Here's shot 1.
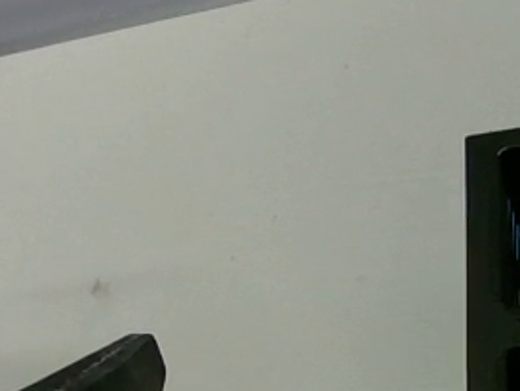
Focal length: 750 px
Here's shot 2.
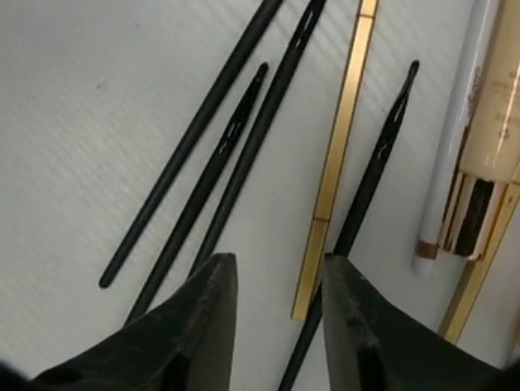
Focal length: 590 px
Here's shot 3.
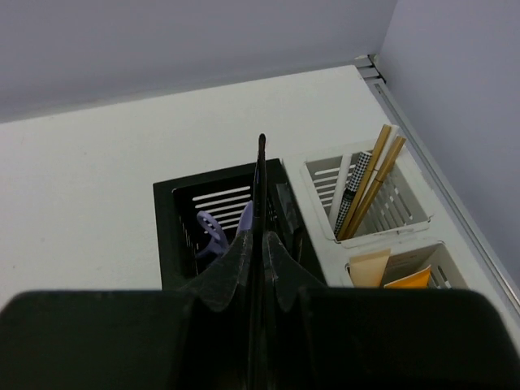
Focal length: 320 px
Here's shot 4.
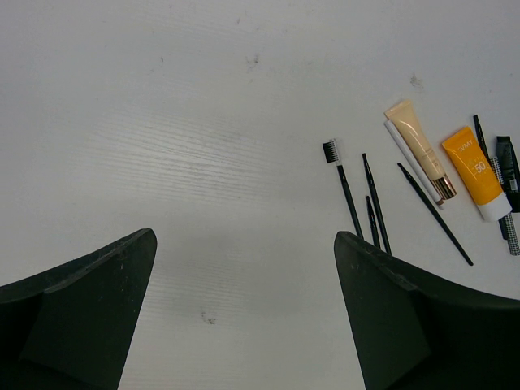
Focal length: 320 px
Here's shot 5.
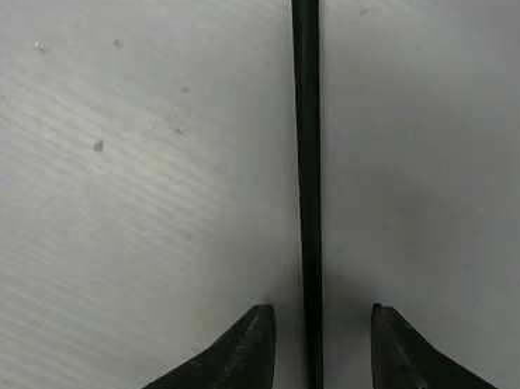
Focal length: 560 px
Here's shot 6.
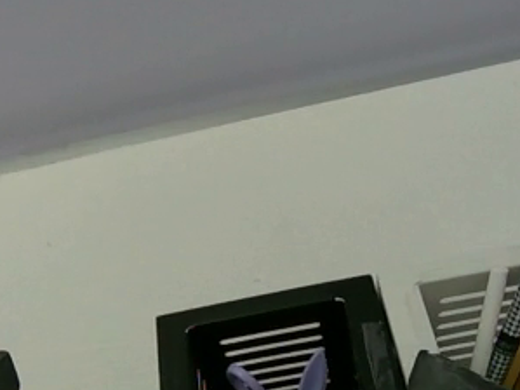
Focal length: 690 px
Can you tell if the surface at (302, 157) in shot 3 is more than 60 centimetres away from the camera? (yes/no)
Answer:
No.
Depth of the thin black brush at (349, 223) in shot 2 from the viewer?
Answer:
21.6 centimetres.
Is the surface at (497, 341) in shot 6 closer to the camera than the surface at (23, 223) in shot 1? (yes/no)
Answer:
Yes.
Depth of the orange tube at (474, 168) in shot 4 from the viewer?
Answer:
36.8 centimetres.
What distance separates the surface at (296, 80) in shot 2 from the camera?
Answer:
21.0 centimetres.
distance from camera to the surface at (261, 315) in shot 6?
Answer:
32.2 centimetres.
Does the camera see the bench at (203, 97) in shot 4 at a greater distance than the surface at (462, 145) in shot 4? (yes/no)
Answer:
No.
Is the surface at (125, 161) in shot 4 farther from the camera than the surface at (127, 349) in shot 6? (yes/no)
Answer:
No.
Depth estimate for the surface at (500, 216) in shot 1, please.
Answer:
29.9 centimetres.
